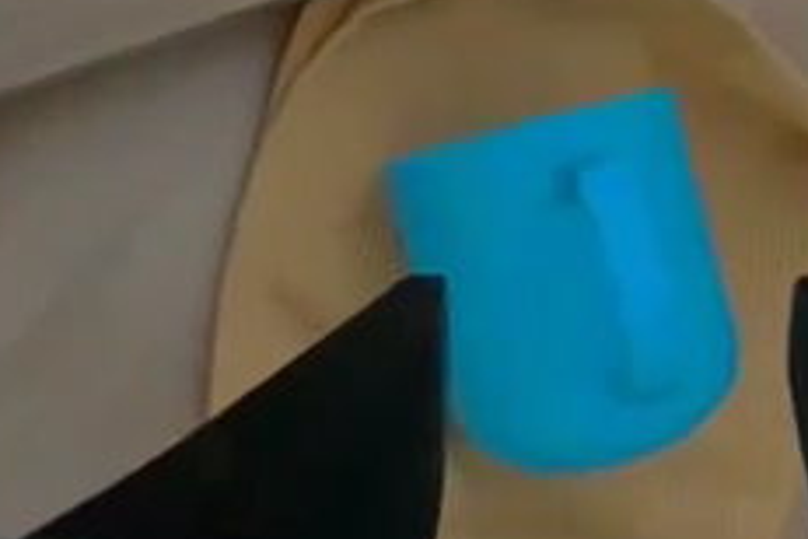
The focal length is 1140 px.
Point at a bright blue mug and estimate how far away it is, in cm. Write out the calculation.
Location: (575, 274)
Edges: (524, 122), (618, 463)
Size in pixels = √((618 − 524)² + (463 − 122)²) = 354 px
Actual size ≈ 8.7 cm
Distance from the camera = focal length × actual size ÷ size in pixels = 1140 × 8.7 ÷ 354 = 28.0 cm
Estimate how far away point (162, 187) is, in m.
0.330
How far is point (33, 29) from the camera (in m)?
0.284
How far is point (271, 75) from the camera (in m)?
0.346
